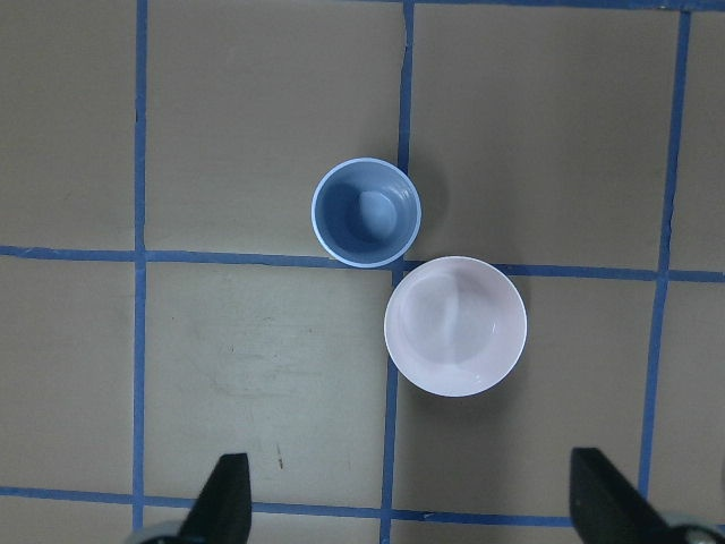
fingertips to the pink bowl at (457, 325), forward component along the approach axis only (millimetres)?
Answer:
Around 321 mm
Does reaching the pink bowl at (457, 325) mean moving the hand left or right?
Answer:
Right
